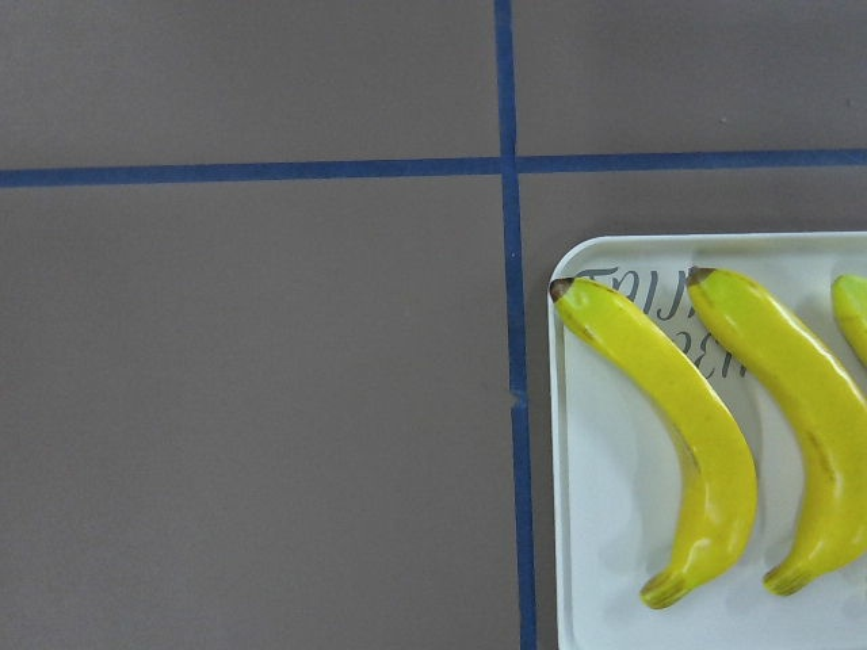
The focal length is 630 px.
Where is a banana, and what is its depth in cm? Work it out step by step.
Pixel: (822, 405)
Opposite edges: (761, 286), (835, 569)
Span in pixels = √((835 − 761)² + (569 − 286)²) = 293 px
Actual span ≈ 16.6 cm
Depth = focal length × actual span ÷ span in pixels = 630 × 16.6 ÷ 293 = 35.7 cm
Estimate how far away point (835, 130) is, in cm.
37.5
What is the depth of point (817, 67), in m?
0.374
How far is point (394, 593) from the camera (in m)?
0.368
